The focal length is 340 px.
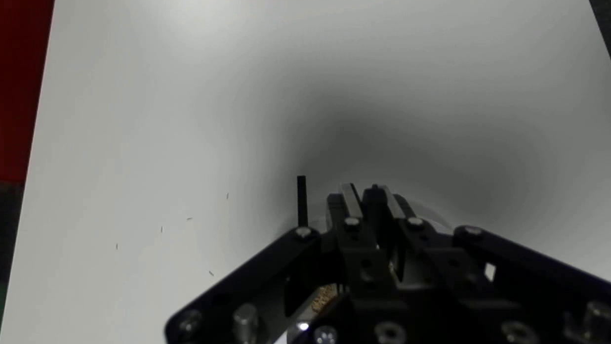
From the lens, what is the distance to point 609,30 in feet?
1.218

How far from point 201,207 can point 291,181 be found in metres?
0.116

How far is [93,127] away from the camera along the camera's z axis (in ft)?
1.561

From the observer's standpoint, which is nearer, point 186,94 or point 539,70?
point 539,70

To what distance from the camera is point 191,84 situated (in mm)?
460

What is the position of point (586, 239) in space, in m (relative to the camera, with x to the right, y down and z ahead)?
(0.265, 0.064, 0.325)

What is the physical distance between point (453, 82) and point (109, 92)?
465mm

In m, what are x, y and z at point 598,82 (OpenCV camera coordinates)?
(0.306, -0.094, 0.359)

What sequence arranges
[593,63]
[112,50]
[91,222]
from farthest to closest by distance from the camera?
[112,50], [91,222], [593,63]

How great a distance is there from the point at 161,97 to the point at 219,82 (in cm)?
8.6

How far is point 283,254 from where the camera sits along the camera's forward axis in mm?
110

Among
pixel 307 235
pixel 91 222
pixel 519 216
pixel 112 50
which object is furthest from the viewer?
pixel 112 50

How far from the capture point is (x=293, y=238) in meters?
0.118

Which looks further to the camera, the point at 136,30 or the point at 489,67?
the point at 136,30

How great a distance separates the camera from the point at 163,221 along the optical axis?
0.418 m

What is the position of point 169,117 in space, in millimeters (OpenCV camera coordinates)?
(-185, -73, 454)

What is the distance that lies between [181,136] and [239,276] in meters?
0.381

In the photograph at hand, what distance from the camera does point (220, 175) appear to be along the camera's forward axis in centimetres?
41.9

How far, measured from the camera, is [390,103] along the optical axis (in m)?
0.399

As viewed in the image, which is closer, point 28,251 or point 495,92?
point 495,92

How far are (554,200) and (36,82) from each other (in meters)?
0.782

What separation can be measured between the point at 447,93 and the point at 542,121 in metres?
0.099

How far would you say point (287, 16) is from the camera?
45.7 cm
